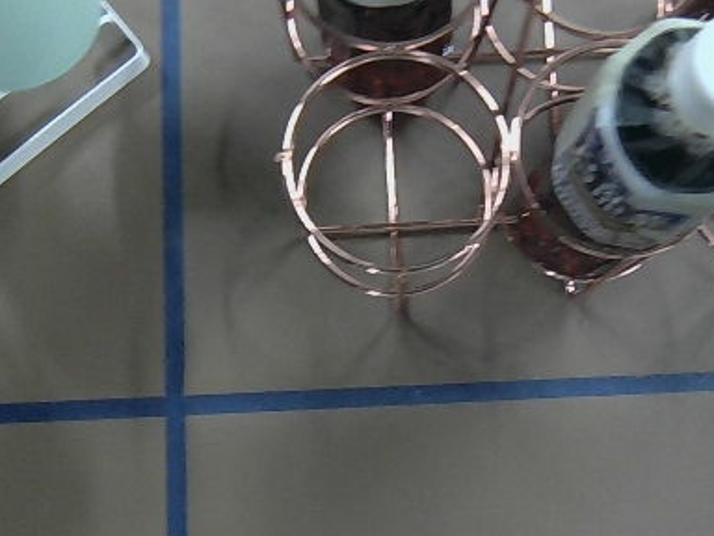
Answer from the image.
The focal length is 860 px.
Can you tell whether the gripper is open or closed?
No, the gripper's fingers can't be clearly made out in this view, so its state can't be told.

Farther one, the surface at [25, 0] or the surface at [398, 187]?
the surface at [398, 187]

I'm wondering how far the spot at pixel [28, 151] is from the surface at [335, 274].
163 mm

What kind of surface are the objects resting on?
They are on a plain grey-brown surface with blue lines crossing it.

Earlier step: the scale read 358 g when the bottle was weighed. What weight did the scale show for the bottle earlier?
The scale showed 358 g.

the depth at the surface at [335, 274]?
434 mm

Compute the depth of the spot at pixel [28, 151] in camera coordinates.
453 mm

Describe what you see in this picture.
A copper-coloured wire rack with round holders, some with dark bottles in them and one empty, stands on a grey-brown surface marked with blue lines, with part of a pale green and white object in the top left corner.

